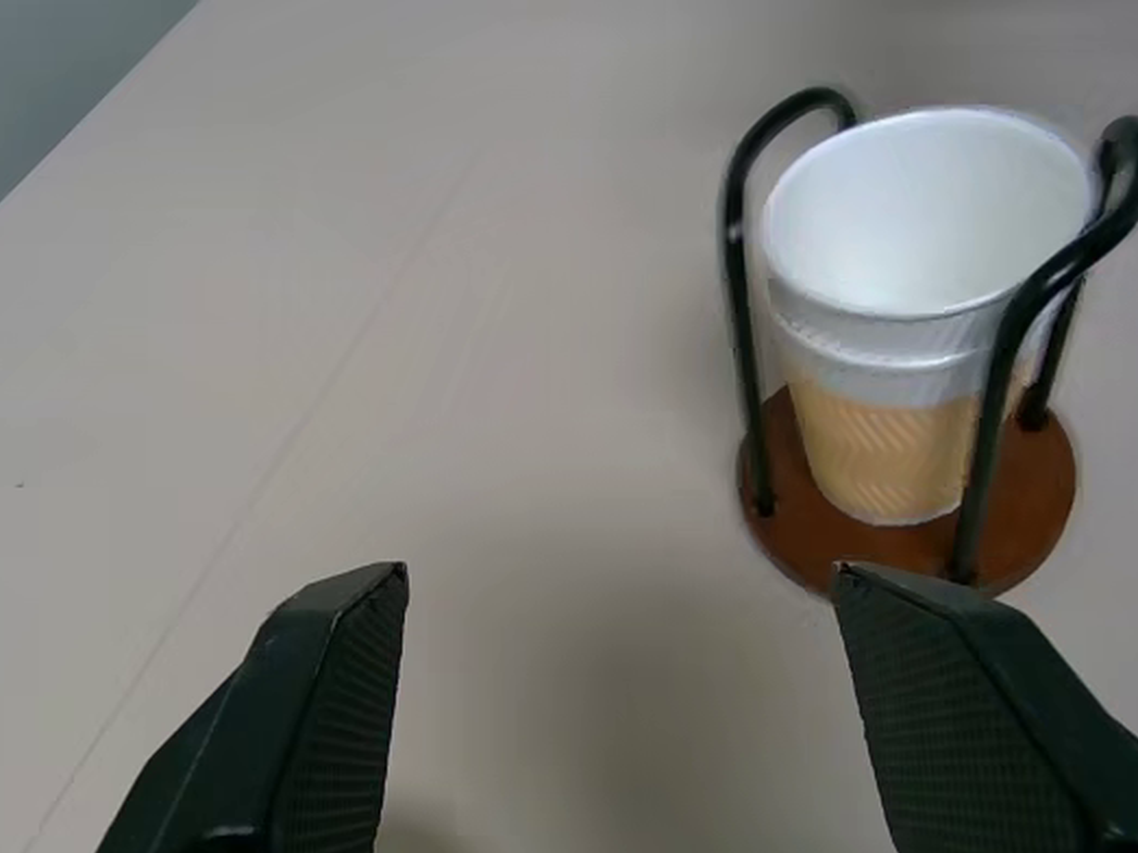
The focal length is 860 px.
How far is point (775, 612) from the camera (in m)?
0.280
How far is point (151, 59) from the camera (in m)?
0.692
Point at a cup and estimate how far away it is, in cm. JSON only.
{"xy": [906, 227], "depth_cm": 22.8}
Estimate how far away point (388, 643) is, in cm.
9.5
